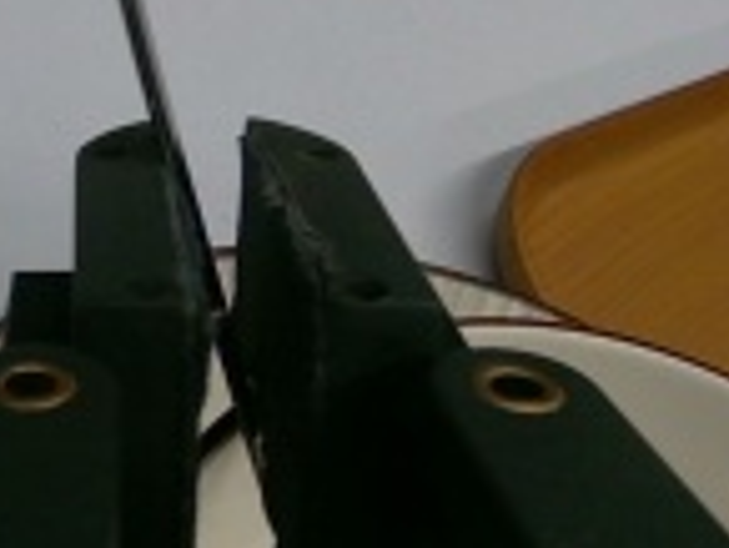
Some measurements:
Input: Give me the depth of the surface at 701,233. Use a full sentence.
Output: From where the picture was taken, the surface at 701,233 is about 256 millimeters away.
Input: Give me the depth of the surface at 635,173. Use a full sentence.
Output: From where the picture was taken, the surface at 635,173 is about 259 millimeters away.
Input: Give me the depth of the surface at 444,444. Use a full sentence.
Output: From where the picture was taken, the surface at 444,444 is about 72 millimeters away.
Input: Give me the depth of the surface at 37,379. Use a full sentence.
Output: From where the picture was taken, the surface at 37,379 is about 71 millimeters away.
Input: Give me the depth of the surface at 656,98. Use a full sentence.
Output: From where the picture was taken, the surface at 656,98 is about 262 millimeters away.
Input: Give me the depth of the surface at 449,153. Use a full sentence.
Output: From where the picture was taken, the surface at 449,153 is about 244 millimeters away.
